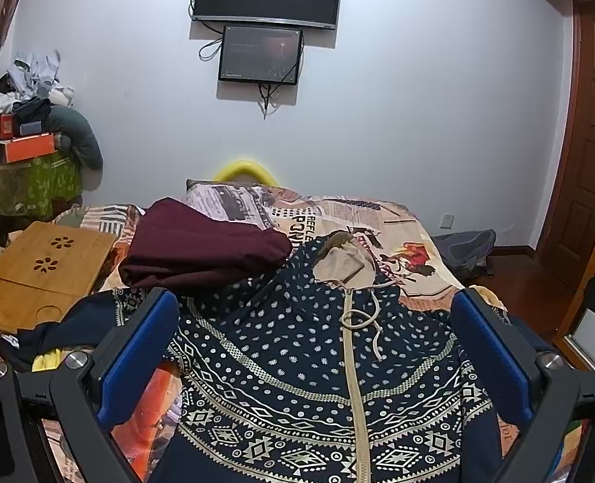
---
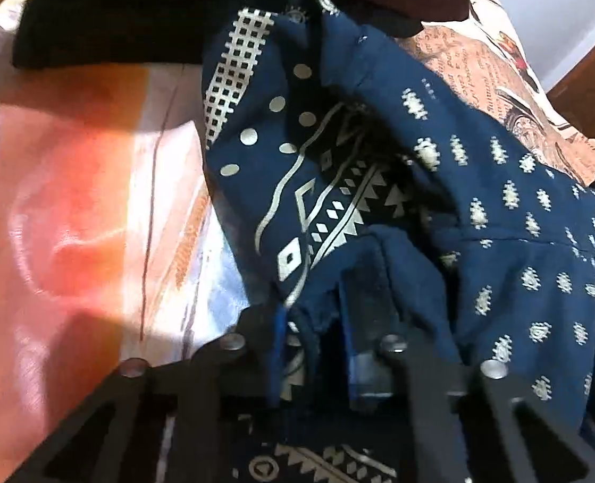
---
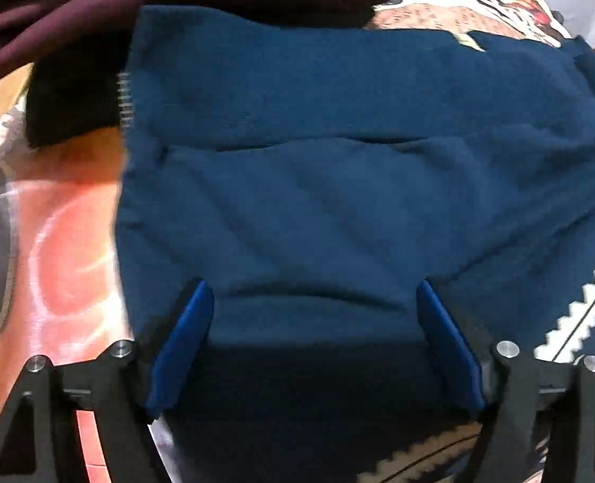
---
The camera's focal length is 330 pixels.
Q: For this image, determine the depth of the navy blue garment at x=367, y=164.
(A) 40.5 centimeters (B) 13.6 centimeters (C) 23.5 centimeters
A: (B)
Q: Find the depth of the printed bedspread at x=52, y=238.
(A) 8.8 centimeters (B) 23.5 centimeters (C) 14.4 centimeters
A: (C)
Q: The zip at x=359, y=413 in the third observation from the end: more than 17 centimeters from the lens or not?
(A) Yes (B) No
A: (A)
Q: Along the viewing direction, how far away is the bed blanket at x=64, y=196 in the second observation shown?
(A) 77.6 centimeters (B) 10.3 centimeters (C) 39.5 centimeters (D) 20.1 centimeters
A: (B)
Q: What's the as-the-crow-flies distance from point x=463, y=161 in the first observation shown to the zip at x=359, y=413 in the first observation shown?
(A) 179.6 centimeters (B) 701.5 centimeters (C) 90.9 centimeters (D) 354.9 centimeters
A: (A)
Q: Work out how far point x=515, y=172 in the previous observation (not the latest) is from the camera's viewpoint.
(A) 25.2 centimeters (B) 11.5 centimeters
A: (B)
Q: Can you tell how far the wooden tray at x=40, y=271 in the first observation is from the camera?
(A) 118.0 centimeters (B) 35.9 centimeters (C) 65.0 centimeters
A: (C)
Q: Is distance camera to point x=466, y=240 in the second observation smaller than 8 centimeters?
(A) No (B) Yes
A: (A)
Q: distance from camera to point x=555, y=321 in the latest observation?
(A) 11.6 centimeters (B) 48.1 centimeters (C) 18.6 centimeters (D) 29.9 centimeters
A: (A)
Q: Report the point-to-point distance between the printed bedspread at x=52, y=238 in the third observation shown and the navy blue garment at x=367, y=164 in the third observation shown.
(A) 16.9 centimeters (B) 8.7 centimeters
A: (A)
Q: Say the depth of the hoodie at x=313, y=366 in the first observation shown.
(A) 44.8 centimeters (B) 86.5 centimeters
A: (A)
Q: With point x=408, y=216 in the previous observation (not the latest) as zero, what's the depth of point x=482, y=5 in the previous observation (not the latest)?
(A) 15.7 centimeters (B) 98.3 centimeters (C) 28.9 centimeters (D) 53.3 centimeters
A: (C)
